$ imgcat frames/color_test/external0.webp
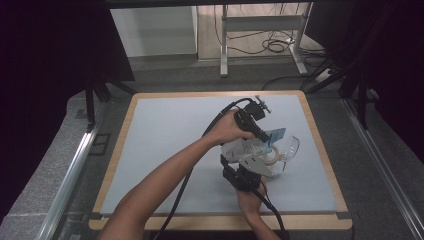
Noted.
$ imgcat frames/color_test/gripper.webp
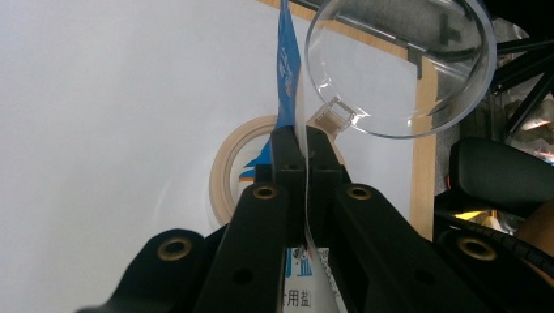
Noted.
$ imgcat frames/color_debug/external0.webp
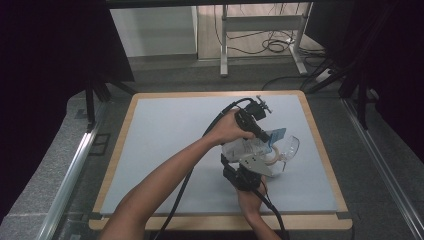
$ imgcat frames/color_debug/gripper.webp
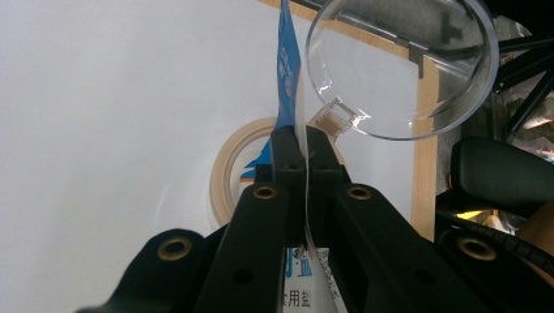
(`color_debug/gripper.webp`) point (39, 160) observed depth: 20.9 cm.
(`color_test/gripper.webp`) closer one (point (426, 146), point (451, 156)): Point (426, 146).
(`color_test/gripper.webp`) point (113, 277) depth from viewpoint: 20.0 cm.
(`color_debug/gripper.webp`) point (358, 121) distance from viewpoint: 15.0 cm.
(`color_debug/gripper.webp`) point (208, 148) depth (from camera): 24.4 cm.
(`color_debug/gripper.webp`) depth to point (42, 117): 21.7 cm.
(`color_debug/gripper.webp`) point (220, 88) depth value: 26.2 cm.
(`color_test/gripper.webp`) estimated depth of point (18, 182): 20.1 cm.
